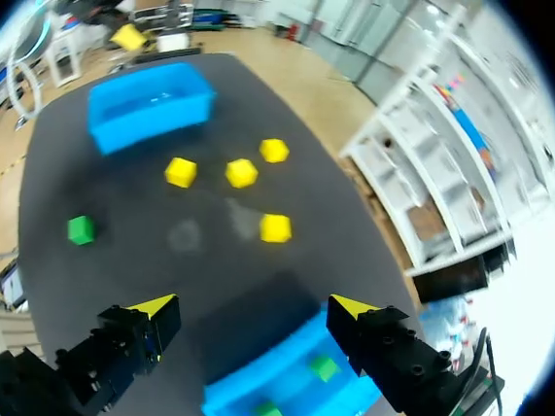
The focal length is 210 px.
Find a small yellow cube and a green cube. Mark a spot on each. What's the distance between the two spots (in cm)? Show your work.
Small yellow cube: pixel (275, 225), depth ≈ 28.7 cm
Green cube: pixel (86, 230), depth ≈ 21.3 cm
Offset across the image ≈ 26.7 cm
Depth offset = 28.7 - 21.3 = 7.4 cm
Total distance = √(offset across the image² + depth offset²) = √(26.7² + 7.4²) = 27.7 cm
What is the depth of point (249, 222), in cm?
31.0
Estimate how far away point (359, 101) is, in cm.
204.7
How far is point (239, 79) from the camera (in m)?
0.46
